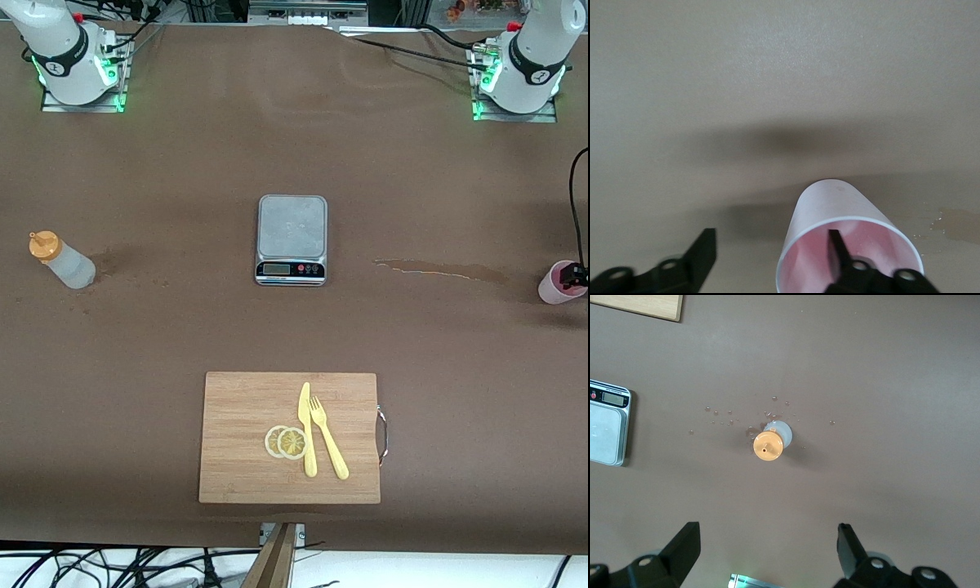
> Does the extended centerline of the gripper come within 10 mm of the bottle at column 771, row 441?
No.
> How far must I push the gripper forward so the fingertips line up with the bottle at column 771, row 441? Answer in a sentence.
Moving straight along its axis, the tool tip reaches the level of the bottle at column 771, row 441 after 256 mm.
